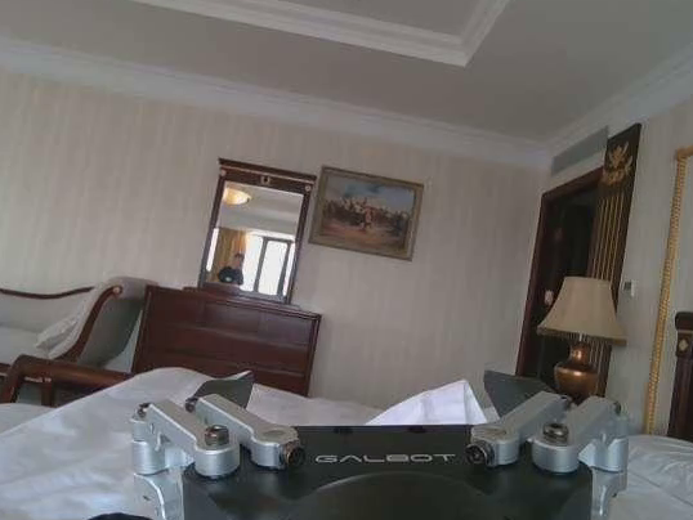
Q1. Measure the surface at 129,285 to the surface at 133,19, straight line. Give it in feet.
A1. About 5.5 feet

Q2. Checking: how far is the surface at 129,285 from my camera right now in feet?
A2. About 10.3 feet

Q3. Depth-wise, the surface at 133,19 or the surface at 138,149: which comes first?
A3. The surface at 133,19

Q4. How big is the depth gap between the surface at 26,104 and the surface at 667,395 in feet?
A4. About 5.1 feet

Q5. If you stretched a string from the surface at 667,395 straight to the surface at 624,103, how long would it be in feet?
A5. About 5.8 feet

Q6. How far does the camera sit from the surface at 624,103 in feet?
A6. About 10.1 feet

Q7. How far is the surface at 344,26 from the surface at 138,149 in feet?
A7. About 6.2 feet

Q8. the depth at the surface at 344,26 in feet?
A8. About 9.9 feet

